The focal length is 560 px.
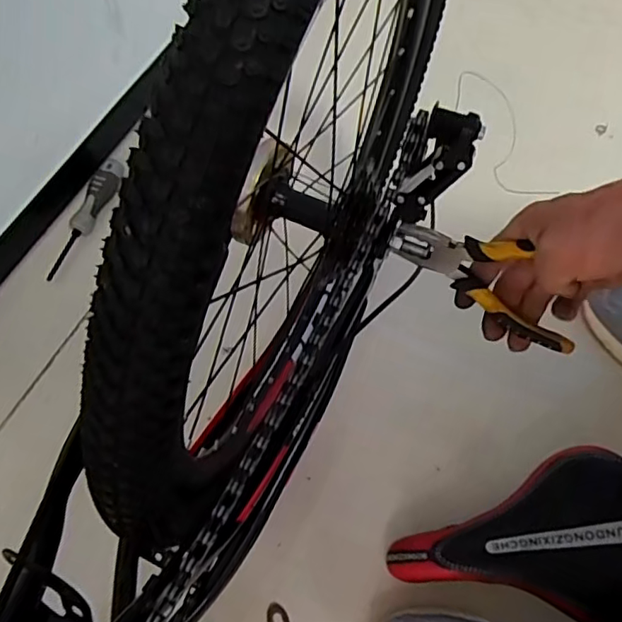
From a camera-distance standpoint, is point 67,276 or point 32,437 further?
point 67,276

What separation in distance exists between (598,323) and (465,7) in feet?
1.762

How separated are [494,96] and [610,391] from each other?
1.554 feet

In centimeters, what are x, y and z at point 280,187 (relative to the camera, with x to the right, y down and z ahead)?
(-2.5, -9.9, 45.1)

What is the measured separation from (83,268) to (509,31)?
72.0 centimetres

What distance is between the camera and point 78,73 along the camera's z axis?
74.1cm

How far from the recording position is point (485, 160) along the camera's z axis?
0.744m

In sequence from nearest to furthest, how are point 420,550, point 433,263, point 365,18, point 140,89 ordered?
point 365,18 → point 433,263 → point 420,550 → point 140,89

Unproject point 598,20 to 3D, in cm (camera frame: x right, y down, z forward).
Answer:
(46.0, -46.5, 90.1)

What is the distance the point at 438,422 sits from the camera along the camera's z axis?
90.7 cm

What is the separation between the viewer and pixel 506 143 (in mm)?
732

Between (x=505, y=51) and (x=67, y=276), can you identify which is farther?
(x=505, y=51)

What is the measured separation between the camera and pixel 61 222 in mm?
753

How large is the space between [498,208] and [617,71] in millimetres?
319

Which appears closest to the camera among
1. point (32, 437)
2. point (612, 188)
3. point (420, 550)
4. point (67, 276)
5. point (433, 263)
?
point (612, 188)

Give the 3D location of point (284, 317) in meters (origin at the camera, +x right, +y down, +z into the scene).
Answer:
(-0.028, 0.006, 0.595)

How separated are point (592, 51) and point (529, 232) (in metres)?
0.638

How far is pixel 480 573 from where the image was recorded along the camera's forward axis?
0.532 m

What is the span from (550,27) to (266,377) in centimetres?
73.2

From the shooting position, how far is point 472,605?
56.7 centimetres

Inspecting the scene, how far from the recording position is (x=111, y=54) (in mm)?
753

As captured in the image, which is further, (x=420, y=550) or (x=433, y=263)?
(x=420, y=550)

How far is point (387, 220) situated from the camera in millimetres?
422
